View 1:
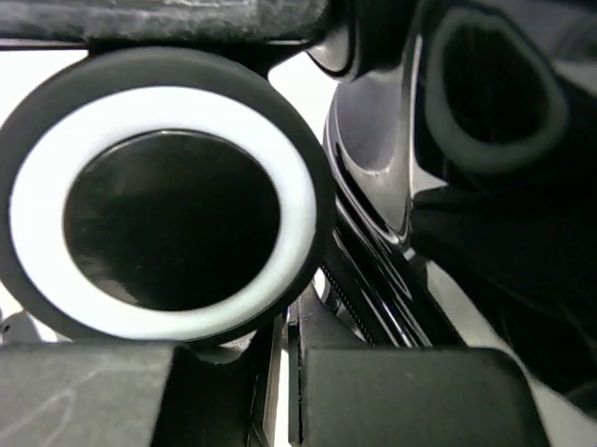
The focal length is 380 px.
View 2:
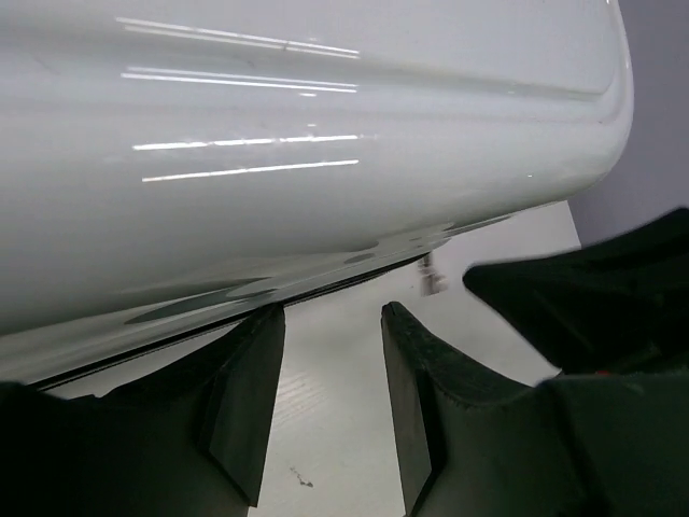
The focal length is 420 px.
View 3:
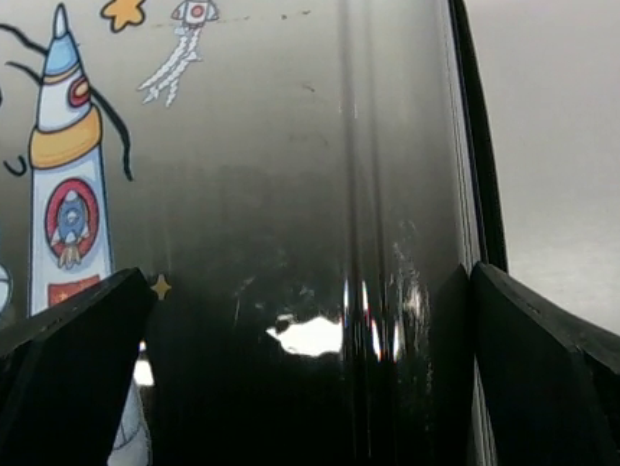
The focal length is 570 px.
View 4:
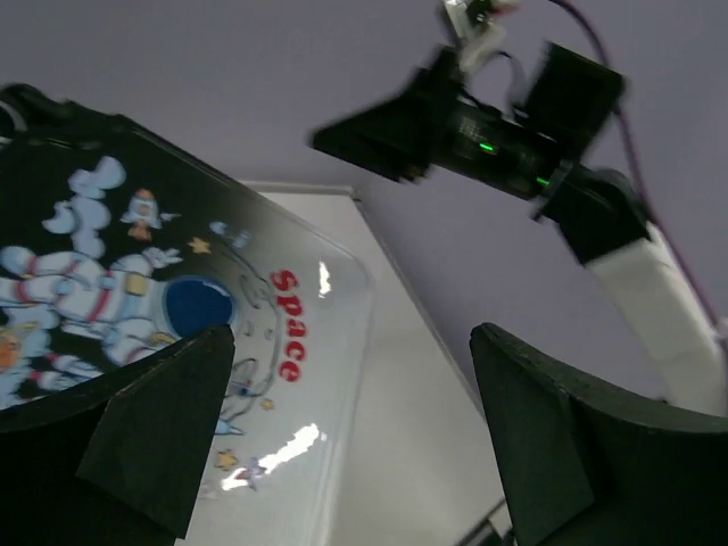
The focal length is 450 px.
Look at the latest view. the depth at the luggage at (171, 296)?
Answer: 0.376 m
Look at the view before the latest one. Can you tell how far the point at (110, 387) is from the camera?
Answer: 0.125 m
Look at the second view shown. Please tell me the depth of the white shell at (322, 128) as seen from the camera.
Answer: 0.073 m
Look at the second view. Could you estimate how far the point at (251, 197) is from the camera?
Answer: 0.069 m
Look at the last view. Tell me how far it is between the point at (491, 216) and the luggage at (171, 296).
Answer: 0.624 m
